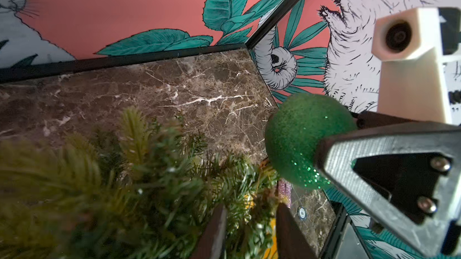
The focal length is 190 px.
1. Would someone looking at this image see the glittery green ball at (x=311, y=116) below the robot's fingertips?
No.
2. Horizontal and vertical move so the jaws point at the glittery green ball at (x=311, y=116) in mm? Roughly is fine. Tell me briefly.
That's 33 mm right and 37 mm up.
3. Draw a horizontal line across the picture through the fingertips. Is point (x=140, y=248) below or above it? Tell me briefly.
In the picture, point (x=140, y=248) is below the fingertips.
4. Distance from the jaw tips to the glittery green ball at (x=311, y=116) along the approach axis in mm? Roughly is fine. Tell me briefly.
Around 27 mm forward.
